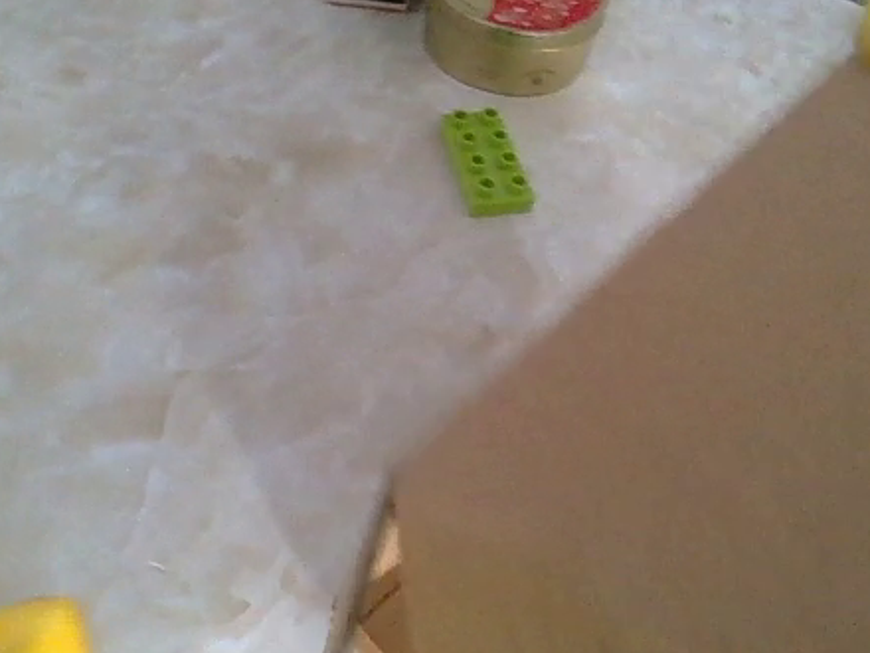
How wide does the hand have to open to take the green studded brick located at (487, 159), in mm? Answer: 33 mm
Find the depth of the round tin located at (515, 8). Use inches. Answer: 16.0 in
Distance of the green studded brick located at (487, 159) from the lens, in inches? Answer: 15.0 in
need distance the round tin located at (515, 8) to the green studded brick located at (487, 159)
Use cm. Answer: 9.1 cm
